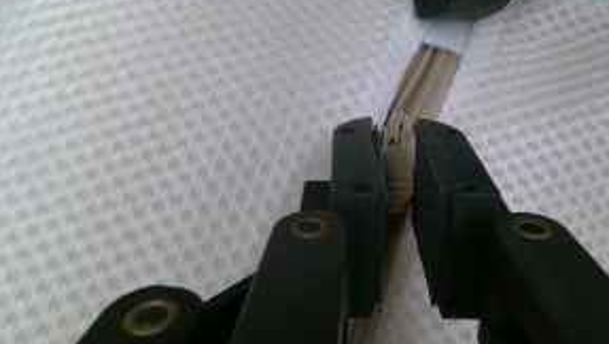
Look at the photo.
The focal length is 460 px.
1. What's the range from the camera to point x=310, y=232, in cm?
About 7.2 cm
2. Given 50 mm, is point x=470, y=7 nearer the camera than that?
No
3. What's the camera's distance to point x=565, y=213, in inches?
About 4.6 in
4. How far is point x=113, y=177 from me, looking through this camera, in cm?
About 11.9 cm
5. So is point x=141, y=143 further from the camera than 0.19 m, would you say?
No
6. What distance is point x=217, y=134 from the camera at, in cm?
About 12.1 cm
